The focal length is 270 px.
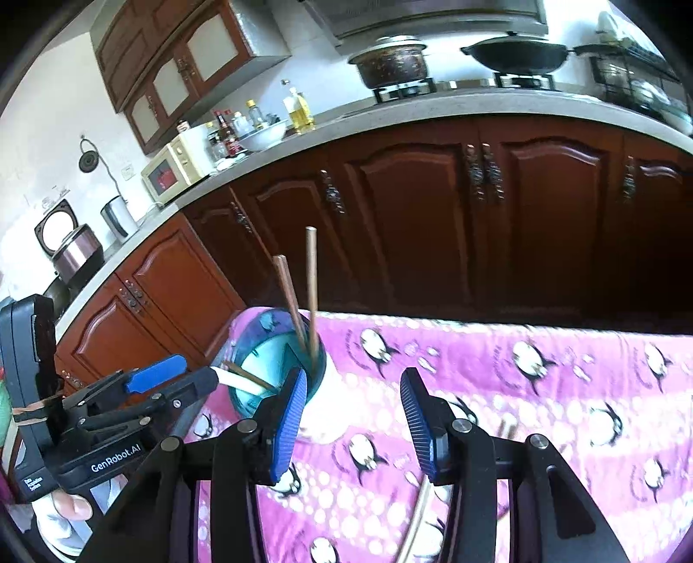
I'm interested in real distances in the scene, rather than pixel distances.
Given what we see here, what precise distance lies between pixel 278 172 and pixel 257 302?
0.765 meters

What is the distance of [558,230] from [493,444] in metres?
0.729

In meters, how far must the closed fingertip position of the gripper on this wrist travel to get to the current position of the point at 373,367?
0.218

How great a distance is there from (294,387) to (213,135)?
52.20 inches

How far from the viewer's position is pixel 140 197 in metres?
1.164

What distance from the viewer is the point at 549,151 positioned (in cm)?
40.0

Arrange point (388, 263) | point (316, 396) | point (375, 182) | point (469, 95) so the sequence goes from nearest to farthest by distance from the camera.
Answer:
point (316, 396), point (469, 95), point (375, 182), point (388, 263)

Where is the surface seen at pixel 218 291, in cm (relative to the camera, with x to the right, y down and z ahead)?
(-65.8, -8.2, 123.1)

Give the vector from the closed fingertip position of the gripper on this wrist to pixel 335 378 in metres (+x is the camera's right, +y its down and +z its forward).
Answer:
(-0.016, 0.037, 0.144)

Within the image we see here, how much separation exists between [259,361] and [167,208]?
105.3 centimetres

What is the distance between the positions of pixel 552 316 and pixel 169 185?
1863 millimetres

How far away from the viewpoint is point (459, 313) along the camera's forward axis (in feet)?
2.935

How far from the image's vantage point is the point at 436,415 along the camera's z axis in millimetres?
84

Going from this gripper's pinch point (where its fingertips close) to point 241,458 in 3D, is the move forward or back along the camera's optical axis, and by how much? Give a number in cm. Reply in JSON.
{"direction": "back", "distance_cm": 6.6}

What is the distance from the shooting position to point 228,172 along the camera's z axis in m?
0.750

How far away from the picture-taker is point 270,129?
679 millimetres

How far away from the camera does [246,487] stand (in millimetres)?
54

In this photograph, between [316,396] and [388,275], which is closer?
[316,396]

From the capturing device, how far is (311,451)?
0.305m

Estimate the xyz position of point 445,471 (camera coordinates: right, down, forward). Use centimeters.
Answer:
(2.9, 4.9, 6.6)

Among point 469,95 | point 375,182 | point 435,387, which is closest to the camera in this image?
point 435,387

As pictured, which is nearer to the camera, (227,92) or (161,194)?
(227,92)

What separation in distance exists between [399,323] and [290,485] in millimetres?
251

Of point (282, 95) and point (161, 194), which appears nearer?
point (282, 95)

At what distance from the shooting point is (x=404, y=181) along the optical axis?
622 mm

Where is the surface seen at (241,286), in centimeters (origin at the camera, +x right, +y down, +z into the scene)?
(-54.8, -10.9, 128.1)

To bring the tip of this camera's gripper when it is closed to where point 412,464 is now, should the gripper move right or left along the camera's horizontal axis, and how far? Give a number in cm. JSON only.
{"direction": "right", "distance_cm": 6.8}
